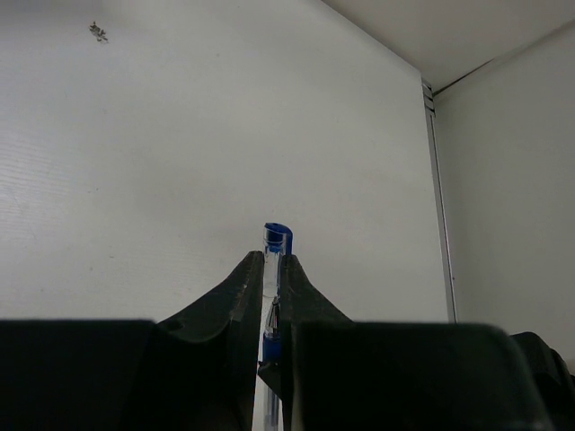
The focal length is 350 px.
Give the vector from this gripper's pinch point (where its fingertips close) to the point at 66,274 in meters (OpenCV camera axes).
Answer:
(-0.181, 0.029, 0.149)

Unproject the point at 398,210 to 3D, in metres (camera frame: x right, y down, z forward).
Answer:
(0.199, -0.019, 0.608)

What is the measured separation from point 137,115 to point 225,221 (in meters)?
0.146

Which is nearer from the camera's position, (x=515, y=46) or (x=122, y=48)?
(x=122, y=48)

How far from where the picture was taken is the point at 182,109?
1.314 feet

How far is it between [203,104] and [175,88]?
0.117 feet

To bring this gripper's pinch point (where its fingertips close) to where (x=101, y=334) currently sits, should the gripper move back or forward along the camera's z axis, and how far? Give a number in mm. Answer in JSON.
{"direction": "back", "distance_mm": 116}

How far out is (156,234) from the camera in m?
0.352

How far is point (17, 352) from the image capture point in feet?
0.105

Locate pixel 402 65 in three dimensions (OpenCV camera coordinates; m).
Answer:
(0.250, -0.328, 0.731)

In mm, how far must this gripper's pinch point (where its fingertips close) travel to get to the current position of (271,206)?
299

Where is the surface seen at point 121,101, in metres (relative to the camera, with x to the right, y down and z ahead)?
(-0.167, -0.123, 0.360)

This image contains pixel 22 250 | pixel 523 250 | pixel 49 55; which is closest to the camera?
pixel 22 250

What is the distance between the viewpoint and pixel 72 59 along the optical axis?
1.113 feet

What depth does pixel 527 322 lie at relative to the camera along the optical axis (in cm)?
62.8

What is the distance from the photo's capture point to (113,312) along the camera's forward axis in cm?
31.3

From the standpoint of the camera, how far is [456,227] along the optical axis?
2.488 feet

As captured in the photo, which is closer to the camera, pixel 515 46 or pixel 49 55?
pixel 49 55

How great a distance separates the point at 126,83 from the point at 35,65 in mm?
78

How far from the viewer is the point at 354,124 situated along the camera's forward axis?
0.588 m

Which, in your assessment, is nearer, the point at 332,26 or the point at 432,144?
the point at 332,26

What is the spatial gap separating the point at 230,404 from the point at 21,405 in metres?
0.058

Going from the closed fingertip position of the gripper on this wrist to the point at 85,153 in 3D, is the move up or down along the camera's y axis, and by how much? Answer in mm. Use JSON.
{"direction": "up", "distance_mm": 81}

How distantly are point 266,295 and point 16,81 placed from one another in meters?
0.318

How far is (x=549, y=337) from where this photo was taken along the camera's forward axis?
1.968ft

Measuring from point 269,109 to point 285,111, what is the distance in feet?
0.090

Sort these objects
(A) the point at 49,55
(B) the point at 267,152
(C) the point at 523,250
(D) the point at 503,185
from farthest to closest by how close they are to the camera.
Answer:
(D) the point at 503,185 > (C) the point at 523,250 > (B) the point at 267,152 > (A) the point at 49,55
